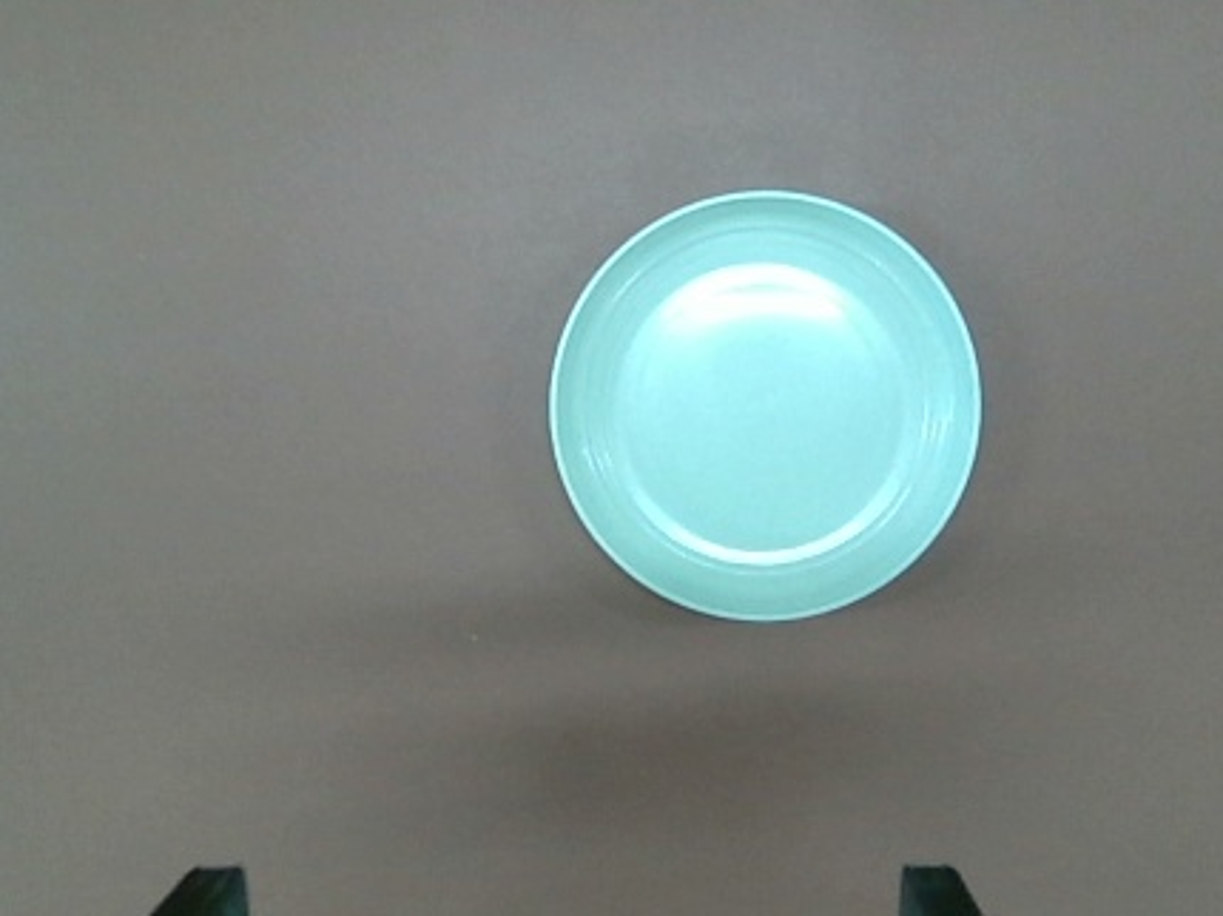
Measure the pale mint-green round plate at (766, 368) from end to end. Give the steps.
Real size: about 19.8 cm
Opposite edges: (550, 405), (979, 405)
Apparent size = 979 - 550 = 429 px
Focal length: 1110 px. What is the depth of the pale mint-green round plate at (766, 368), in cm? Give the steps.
Depth = focal length * real size / apparent size = 1110 * 19.8 / 429 = 51.2 cm
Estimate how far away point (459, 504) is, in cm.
54.3
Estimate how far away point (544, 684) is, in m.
0.551
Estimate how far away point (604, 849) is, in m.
0.559
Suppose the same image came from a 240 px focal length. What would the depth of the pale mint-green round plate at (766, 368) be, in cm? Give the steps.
Depth = focal length * real size / apparent size = 240 * 19.8 / 429 = 11.1 cm
